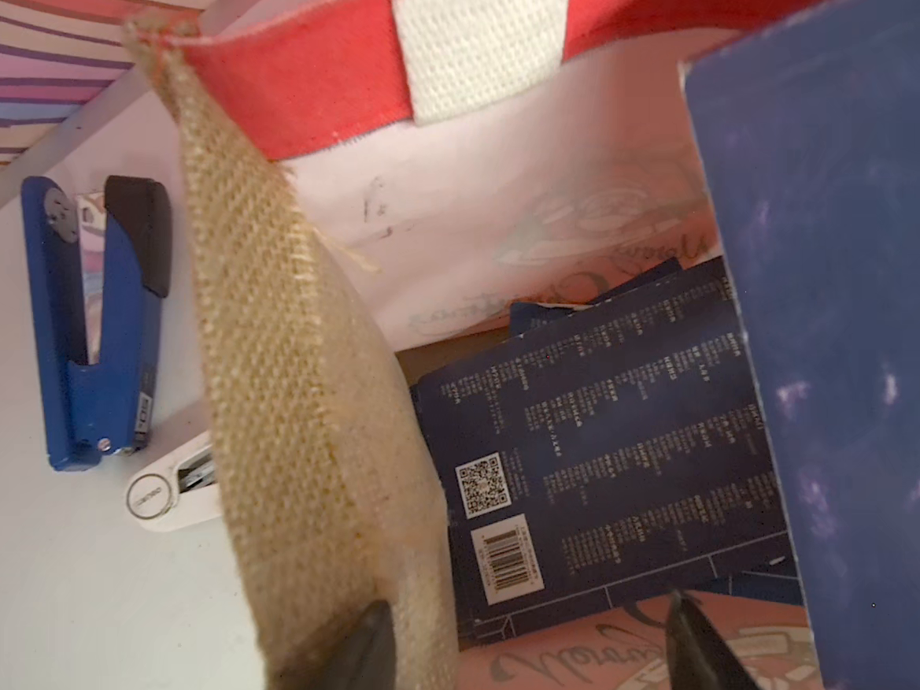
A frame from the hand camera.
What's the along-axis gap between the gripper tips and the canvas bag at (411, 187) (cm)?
9.1

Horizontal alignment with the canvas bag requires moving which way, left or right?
left

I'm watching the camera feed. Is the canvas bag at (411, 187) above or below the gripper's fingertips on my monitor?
above

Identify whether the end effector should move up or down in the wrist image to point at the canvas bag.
up

